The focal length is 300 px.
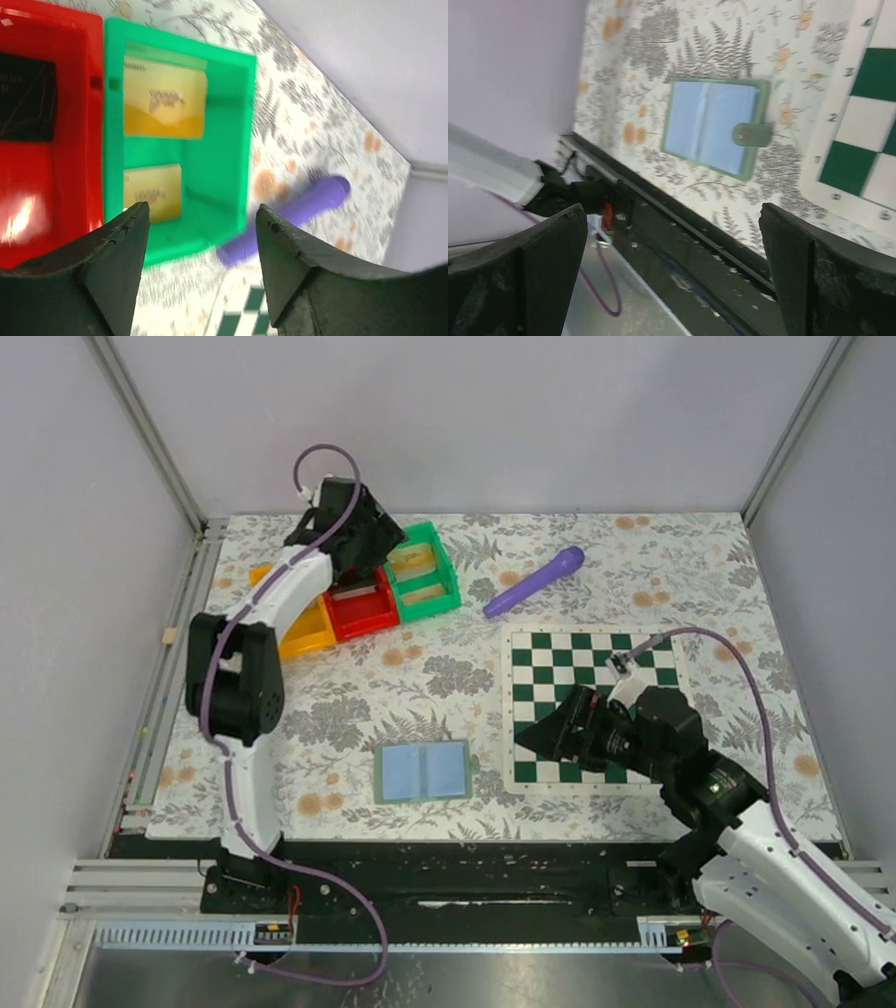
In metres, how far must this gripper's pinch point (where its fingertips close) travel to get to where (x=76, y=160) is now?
0.080

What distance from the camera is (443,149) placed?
1.969 ft

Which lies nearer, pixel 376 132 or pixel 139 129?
pixel 139 129

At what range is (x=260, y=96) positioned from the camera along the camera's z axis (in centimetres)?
35.5

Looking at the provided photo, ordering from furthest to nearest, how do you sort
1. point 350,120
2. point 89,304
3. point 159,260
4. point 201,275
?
point 350,120, point 201,275, point 159,260, point 89,304

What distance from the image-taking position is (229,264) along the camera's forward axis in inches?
13.27

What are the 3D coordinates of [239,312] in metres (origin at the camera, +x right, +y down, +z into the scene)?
(0.020, 0.189, 0.393)

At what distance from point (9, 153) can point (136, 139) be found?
9.4cm

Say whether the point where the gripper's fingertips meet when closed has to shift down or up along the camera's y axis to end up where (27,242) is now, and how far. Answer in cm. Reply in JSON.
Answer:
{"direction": "down", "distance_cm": 3.3}

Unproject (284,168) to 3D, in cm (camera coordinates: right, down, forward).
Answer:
(8.0, 0.0, 40.8)

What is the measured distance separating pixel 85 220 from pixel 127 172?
0.303 ft

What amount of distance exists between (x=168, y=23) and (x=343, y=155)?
363mm

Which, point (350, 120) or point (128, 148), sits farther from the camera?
point (350, 120)

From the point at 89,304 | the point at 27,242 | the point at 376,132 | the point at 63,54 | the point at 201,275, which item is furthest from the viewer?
the point at 376,132

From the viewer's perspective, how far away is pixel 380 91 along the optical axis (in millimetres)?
452

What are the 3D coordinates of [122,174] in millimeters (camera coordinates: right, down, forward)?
(-59, 4, 172)

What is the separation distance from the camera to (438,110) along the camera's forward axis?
451 millimetres

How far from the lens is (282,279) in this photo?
9.6 centimetres

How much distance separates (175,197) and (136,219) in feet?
0.572

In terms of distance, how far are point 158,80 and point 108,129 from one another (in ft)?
0.256

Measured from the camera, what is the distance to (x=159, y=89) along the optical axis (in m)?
0.228

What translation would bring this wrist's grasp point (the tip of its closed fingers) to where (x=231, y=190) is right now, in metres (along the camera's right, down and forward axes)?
(0.018, -0.002, 0.101)

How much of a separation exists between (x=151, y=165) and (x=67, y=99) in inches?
4.09

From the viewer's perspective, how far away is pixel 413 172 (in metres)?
0.745

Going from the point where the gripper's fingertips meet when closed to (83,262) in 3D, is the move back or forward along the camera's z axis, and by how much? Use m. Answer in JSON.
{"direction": "back", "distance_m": 0.077}

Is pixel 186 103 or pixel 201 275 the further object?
pixel 201 275

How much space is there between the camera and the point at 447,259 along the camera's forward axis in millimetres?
667
